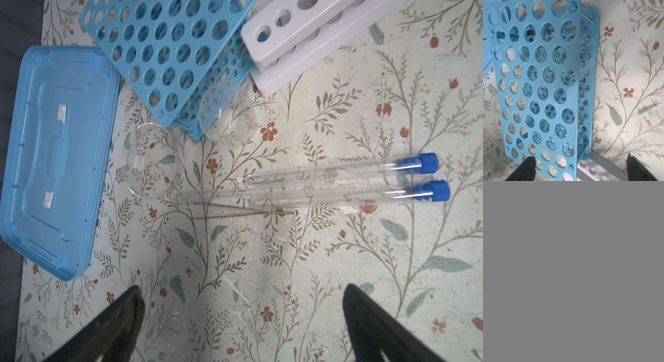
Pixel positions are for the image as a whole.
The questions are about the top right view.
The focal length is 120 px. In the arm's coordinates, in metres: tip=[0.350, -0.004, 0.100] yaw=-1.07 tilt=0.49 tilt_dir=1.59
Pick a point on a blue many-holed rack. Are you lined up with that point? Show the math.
Blue many-holed rack: at (540, 83)
Going straight down, the gripper lands at: (608, 113)
Error right in the picture ~ -0.064 m
Error up in the picture ~ 0.047 m
Picture right, in the arm's axes = (cos(yaw), sin(yaw)) = (cos(-1.07), sin(-1.07)) = (0.480, -0.877)
Picture up, in the arm's axes = (-sin(yaw), cos(yaw)) = (0.877, 0.480)
Move = error right * picture right + error up * picture up = -0.064 * (0.480, -0.877) + 0.047 * (0.877, 0.480) = (0.010, 0.079) m
New position = tip + move = (0.350, -0.004) + (0.010, 0.079) = (0.360, 0.075) m
Length of the move = sqrt(0.010**2 + 0.079**2) = 0.080 m
Lined up (within 0.02 m)? 0.080 >= 0.02, so no
